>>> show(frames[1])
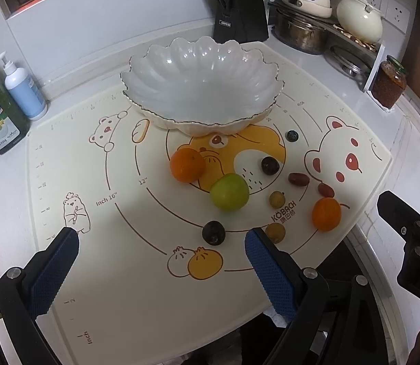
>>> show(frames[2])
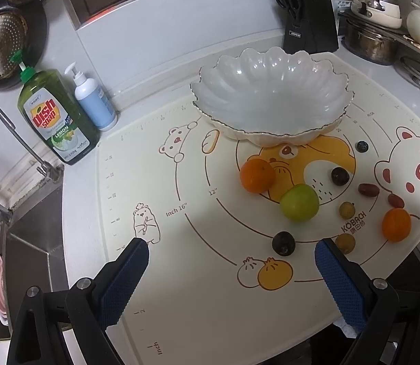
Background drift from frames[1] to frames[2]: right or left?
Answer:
right
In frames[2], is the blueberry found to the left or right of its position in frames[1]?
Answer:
right
